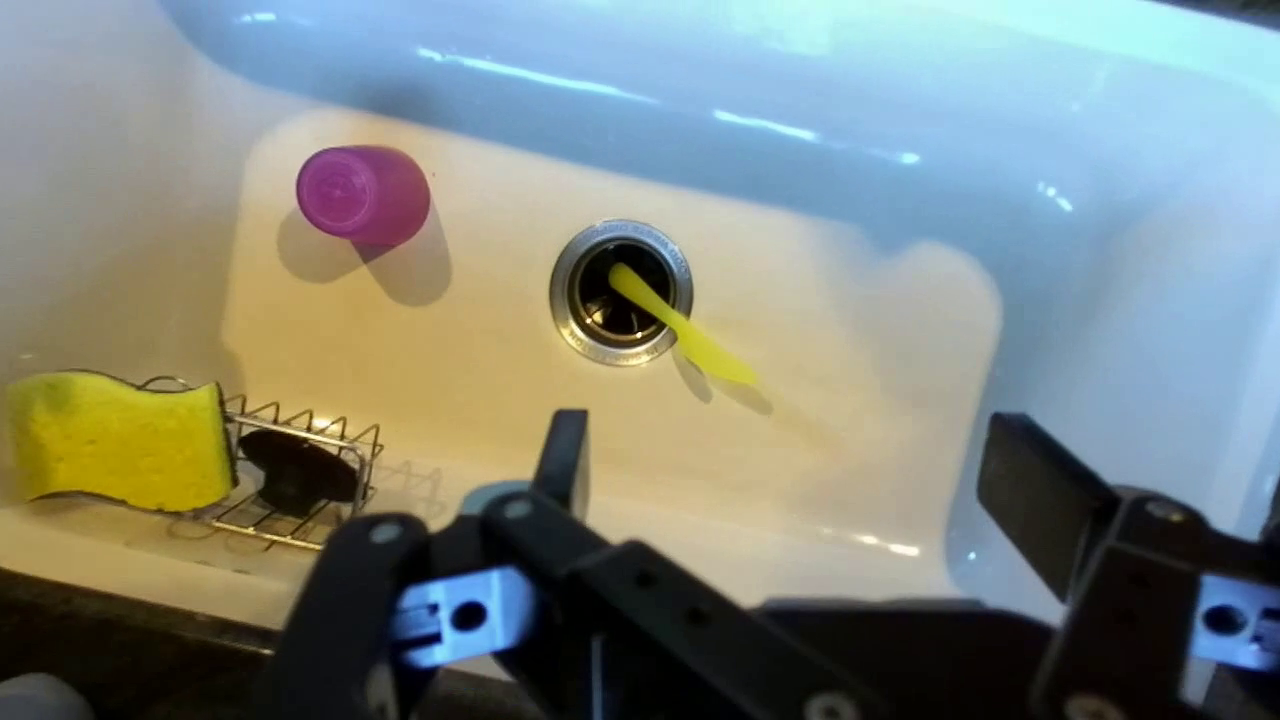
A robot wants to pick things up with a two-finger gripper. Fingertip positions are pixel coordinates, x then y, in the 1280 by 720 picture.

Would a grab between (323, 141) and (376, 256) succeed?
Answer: Yes

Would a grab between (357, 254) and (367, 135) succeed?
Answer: Yes

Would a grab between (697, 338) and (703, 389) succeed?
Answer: No

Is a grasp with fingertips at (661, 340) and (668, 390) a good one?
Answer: No

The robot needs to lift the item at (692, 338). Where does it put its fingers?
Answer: [[698, 380], [729, 335]]

